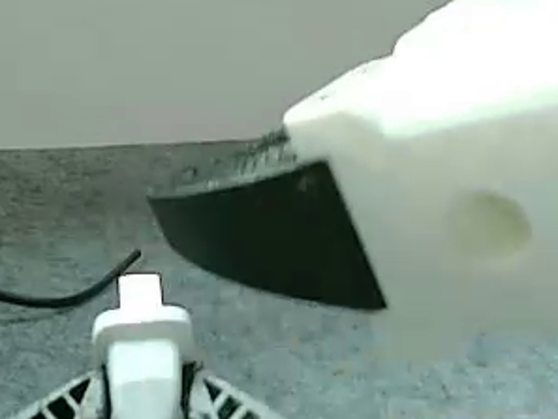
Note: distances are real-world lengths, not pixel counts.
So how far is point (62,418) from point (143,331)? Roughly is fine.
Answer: 2 centimeters
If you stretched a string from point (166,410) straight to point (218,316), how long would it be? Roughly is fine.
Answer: 29 centimeters
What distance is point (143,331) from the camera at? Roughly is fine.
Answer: 14 centimeters
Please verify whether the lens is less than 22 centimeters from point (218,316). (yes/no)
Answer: no
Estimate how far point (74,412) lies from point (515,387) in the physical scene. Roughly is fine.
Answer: 31 centimeters
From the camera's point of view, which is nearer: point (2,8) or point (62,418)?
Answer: point (62,418)
